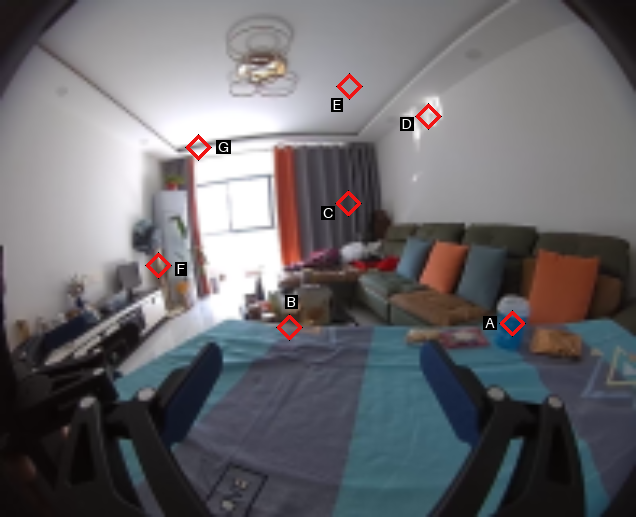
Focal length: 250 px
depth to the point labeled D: 2.10 metres
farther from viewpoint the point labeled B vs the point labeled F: The point labeled F
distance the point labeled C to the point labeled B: 3.49 metres
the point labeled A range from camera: 0.28 metres
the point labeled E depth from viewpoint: 1.92 metres
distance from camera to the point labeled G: 2.94 metres
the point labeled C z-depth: 3.71 metres
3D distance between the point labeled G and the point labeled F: 1.82 metres
